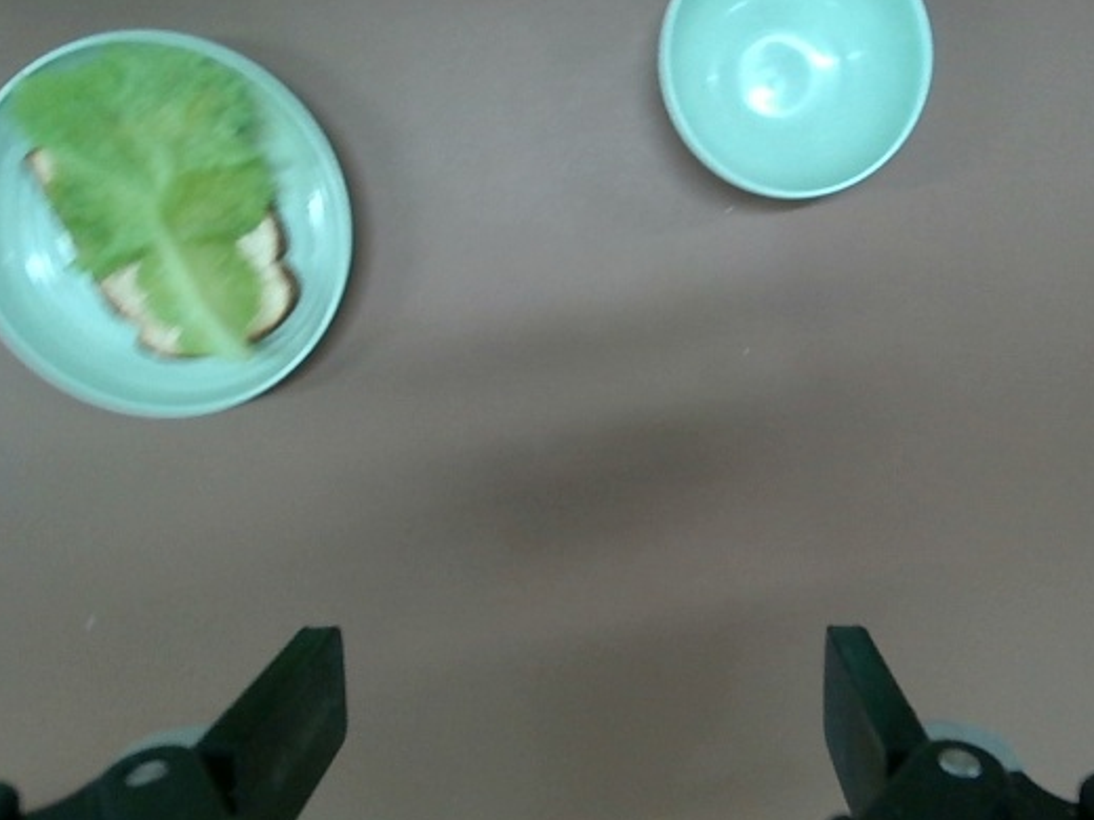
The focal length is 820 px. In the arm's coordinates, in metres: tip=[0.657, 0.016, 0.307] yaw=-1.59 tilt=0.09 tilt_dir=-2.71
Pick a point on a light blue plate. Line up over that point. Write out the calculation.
Light blue plate: pixel (49, 312)
Spot straight below the gripper: (598, 354)
Error right in the picture ~ -0.297 m
Error up in the picture ~ 0.033 m
Picture right, in the arm's axes = (cos(yaw), sin(yaw)) = (cos(-1.59), sin(-1.59)) = (-0.019, -1.000)
Picture up, in the arm's axes = (-sin(yaw), cos(yaw)) = (1.000, -0.019)
Move = error right * picture right + error up * picture up = -0.297 * (-0.019, -1.000) + 0.033 * (1.000, -0.019) = (0.039, 0.296) m
Goal = tip + move = (0.657, 0.016) + (0.039, 0.296) = (0.696, 0.312) m
Length of the move = sqrt(0.039**2 + 0.296**2) = 0.299 m
Already lined up (within 0.02 m)? 0.299 >= 0.02, so no
